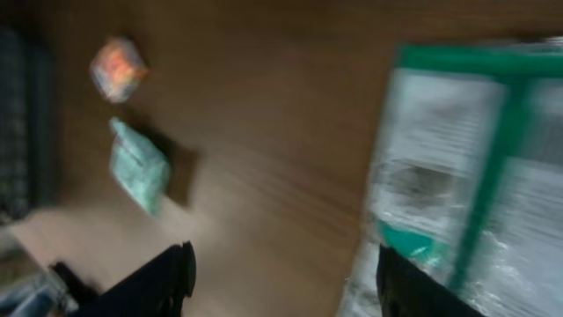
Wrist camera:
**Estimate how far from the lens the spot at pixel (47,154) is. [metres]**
The camera is 0.537m from the spot at pixel (47,154).

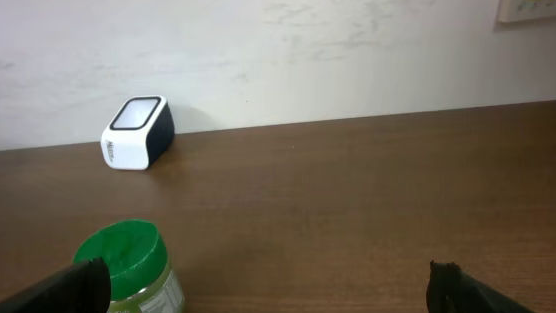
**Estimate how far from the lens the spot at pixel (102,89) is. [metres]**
The camera is 0.606m from the spot at pixel (102,89).

